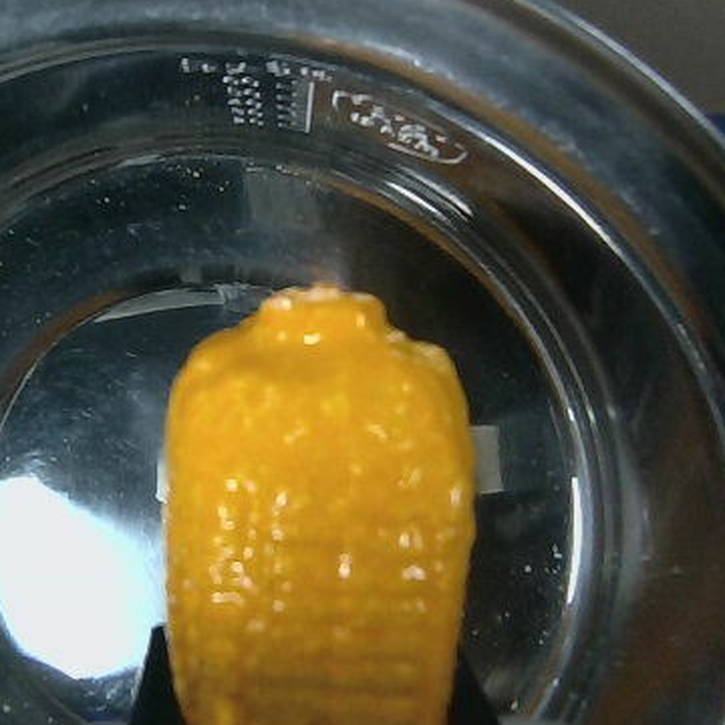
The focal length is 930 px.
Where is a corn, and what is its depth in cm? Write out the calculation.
Pixel: (319, 448)
Edges: (168, 555), (468, 555)
Apparent size = 468 - 168 = 300 px
Real size ≈ 4.1 cm
Depth = focal length * real size / apparent size = 930 * 4.1 / 300 = 12.7 cm
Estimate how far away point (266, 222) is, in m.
0.233
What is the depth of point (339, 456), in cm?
12.0
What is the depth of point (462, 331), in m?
0.240
